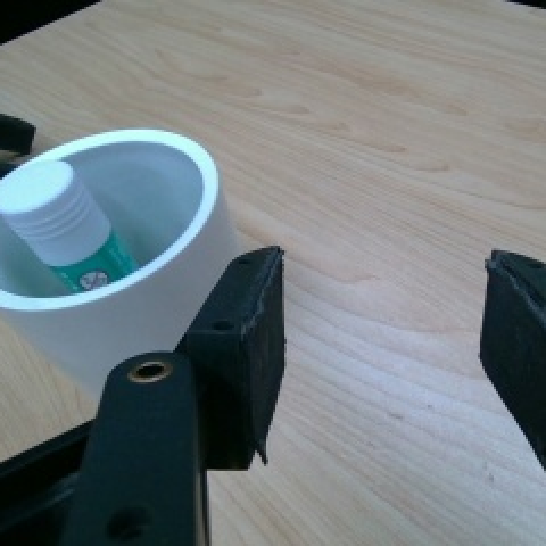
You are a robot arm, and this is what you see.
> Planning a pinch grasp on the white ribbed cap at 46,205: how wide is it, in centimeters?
2.4 cm
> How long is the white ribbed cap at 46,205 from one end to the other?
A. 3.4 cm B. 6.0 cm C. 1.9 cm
A. 3.4 cm
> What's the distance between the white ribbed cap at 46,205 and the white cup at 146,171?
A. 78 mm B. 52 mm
B. 52 mm
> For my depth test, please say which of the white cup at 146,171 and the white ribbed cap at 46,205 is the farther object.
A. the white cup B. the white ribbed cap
A. the white cup
